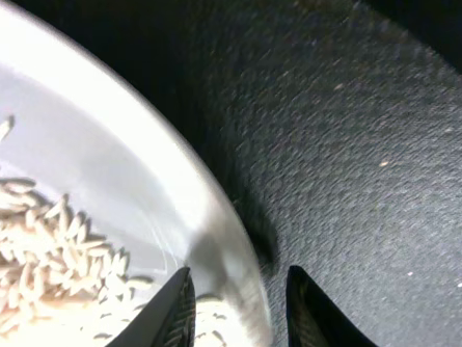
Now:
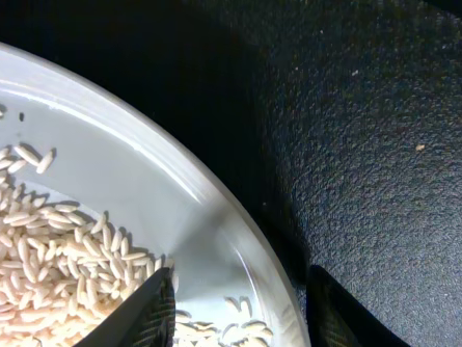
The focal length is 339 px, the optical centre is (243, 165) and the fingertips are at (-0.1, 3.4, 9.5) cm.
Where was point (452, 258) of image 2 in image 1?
[394, 266]
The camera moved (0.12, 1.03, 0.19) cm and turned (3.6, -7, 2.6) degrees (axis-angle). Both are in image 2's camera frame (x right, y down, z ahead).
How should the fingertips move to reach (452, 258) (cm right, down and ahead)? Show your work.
Same point in image 1: (394, 266)
Lens distortion: small
With the camera's turn undone = (394, 266) rotated by (-3.6, 7, -2.6) degrees = (456, 289)
Shift in y = 289 - 258 = 31 px
Pixels from centre = 289 - 165 = 124 px
Depth = (focal length * move down - pixels from centre * move ahead) / shift = (339 * 1.03 - 124 * 0.19) / 31 = (349.17 - 23.56) / 31 = 325.61 / 31 = 10.5 cm
Right of the camera = (x - centre x) * depth / focal length = (452 - 243) * 10.5 / 339 = 6.5 cm
Down from the camera = (y - centre y) * depth / focal length = (258 - 165) * 10.5 / 339 = 2.9 cm
From the fingertips = (right, down, depth) - fingertips = (6.5, 2.9, 10.5) - (-0.1, 3.4, 9.5) = (6.6, -0.5, 1.0) cm
Between the fingers? no
